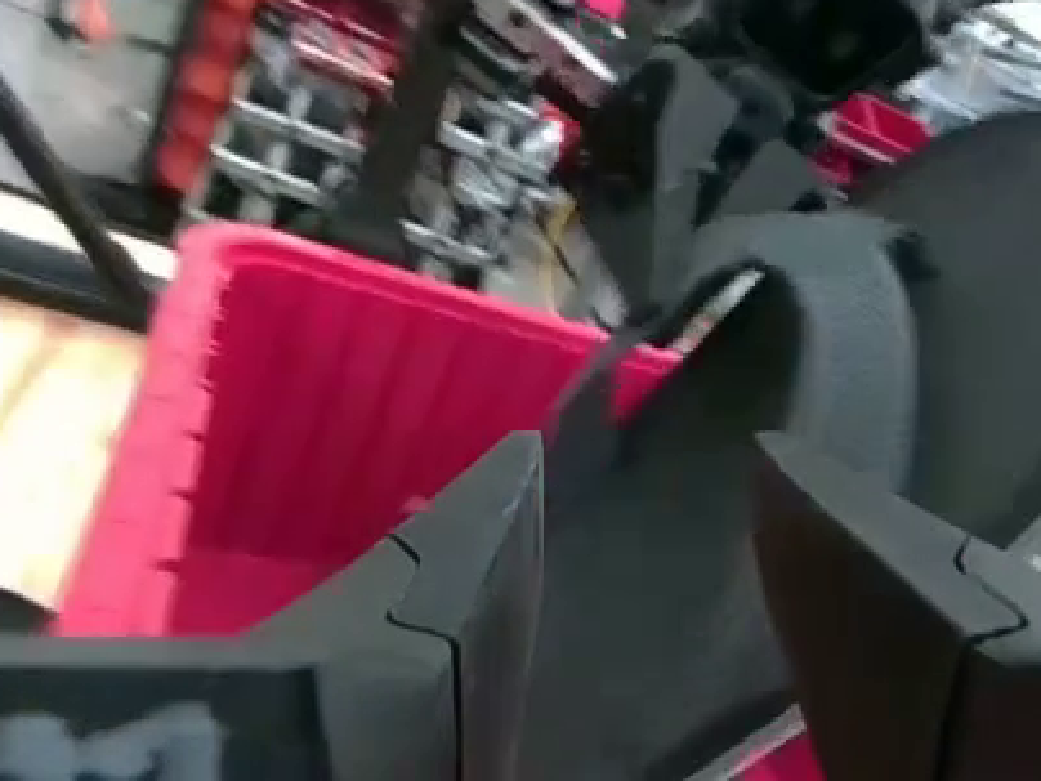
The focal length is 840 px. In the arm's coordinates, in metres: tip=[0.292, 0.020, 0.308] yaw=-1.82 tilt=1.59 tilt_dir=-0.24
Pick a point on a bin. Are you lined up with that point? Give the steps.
Bin: at (328, 421)
Spot straight below the gripper: below the image
Gap right in the image ≈ -0.076 m
Gap up in the image ≈ 0.342 m
Image right, in the arm's axes = (cos(yaw), sin(yaw)) = (cos(-1.82), sin(-1.82)) = (-0.247, -0.969)
Image up, in the arm's axes = (-sin(yaw), cos(yaw)) = (0.969, -0.247)
Move = gap right * image right + gap up * image up = -0.076 * (-0.247, -0.969) + 0.342 * (0.969, -0.247) = (0.350, -0.011) m
Goal = tip + move = (0.292, 0.020) + (0.350, -0.011) = (0.642, 0.009) m
Distance to move = sqrt(0.350^2 + (-0.011)^2) = 0.350 m
Lined up (within 0.02 m)? 0.350 >= 0.02, so no
